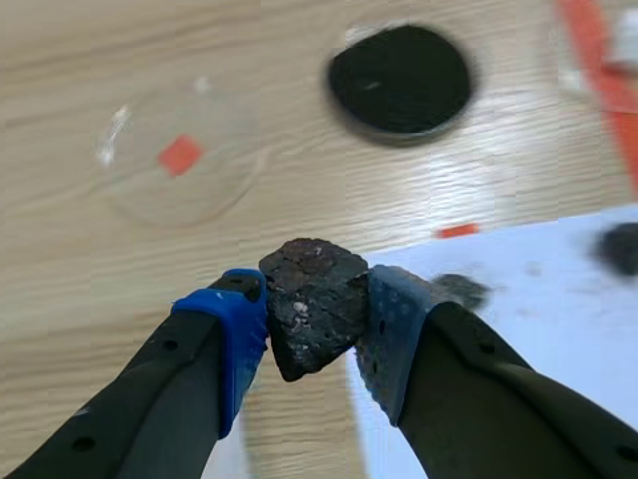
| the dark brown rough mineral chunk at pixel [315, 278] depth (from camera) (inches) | 5 |
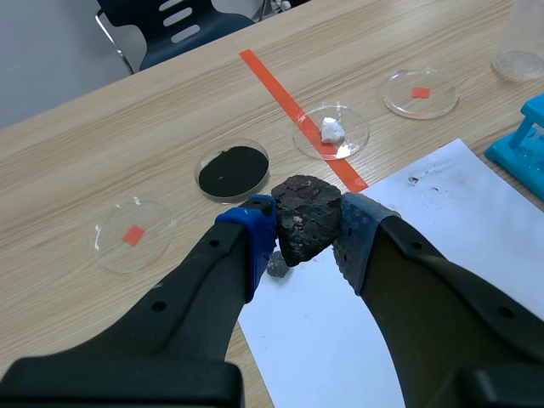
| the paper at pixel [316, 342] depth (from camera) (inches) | 11 |
